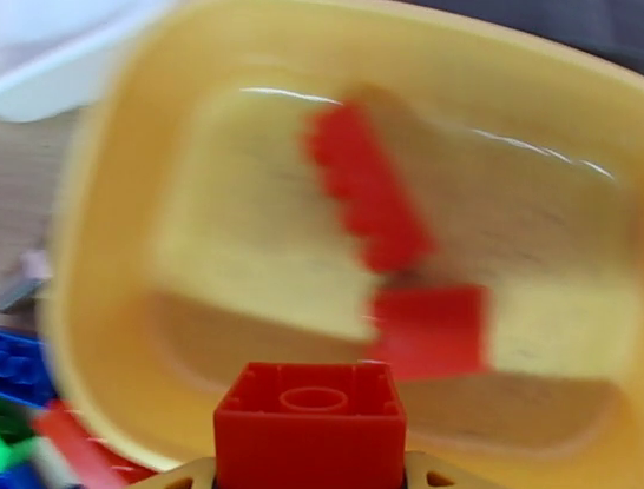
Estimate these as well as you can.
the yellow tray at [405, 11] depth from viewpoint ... 15cm
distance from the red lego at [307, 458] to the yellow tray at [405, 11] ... 14cm
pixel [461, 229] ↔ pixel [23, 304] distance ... 21cm
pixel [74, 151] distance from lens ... 22cm
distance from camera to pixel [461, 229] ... 20cm
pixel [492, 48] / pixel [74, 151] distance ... 20cm
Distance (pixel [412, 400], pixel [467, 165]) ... 10cm
